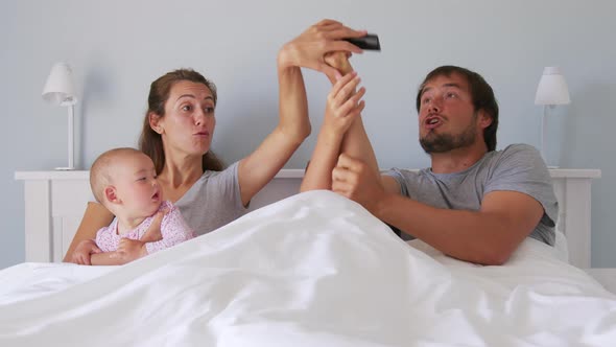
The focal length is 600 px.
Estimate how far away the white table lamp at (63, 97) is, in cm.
210.2
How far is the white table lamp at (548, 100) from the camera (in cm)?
199.9
